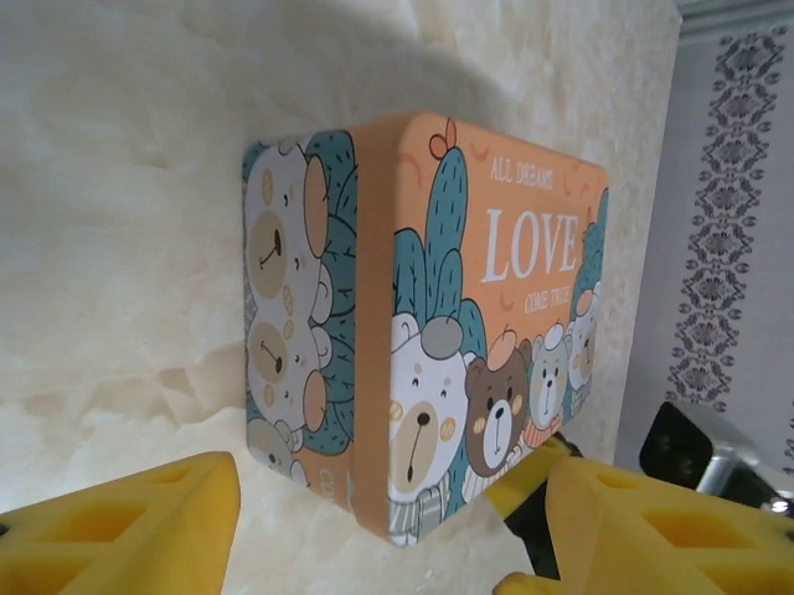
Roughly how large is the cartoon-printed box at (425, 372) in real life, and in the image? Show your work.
Physical size: about 12.6 cm
Endpoints: (425, 113), (425, 534)
Size in the image = 534 - 113 = 421 px
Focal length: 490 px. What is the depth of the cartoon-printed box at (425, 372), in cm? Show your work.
Depth = focal length * physical size / size in the image = 490 * 12.6 / 421 = 14.7 cm
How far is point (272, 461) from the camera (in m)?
0.178
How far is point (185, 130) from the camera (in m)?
0.153
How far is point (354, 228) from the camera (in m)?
0.136
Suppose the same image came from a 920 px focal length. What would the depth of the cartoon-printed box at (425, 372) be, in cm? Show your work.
Depth = focal length * physical size / size in the image = 920 * 12.6 / 421 = 27.5 cm
